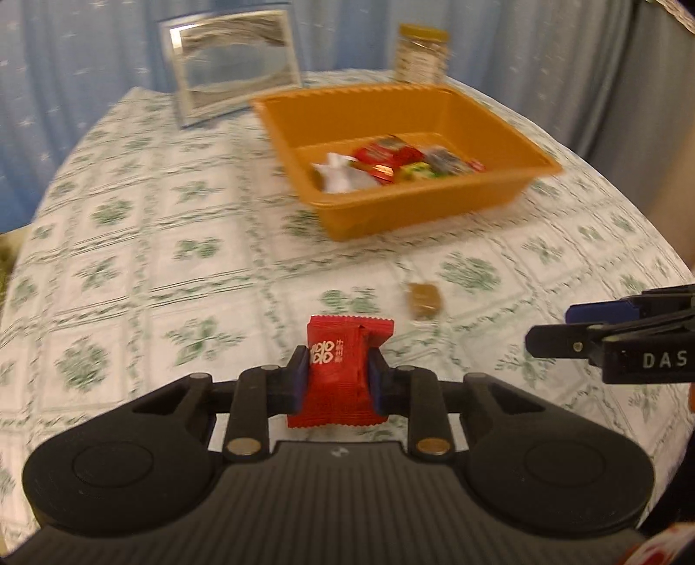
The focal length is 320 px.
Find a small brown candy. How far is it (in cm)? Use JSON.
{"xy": [423, 297], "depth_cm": 21.4}
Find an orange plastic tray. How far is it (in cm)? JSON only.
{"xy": [309, 124], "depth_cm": 33.5}
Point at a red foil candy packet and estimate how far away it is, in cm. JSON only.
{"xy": [336, 397], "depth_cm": 13.2}
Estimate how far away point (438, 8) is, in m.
0.577
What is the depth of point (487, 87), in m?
0.838
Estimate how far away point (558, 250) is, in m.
0.264
